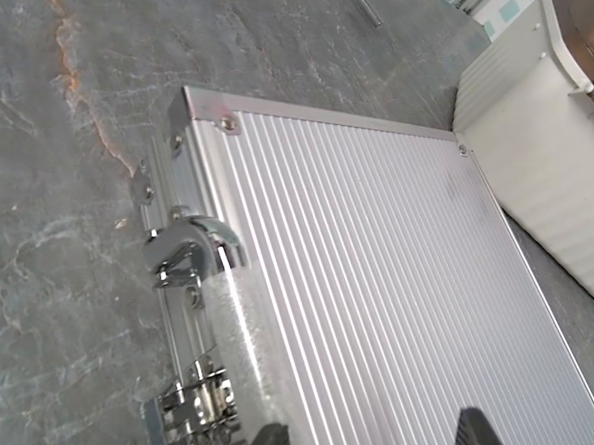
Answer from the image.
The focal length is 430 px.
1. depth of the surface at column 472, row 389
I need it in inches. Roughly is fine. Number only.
7
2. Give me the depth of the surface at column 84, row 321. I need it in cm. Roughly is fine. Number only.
18
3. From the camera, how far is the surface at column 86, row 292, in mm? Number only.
183
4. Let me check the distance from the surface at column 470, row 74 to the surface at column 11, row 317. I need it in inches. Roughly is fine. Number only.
18
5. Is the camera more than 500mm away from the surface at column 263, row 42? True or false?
false
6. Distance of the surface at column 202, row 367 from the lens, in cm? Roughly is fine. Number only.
14
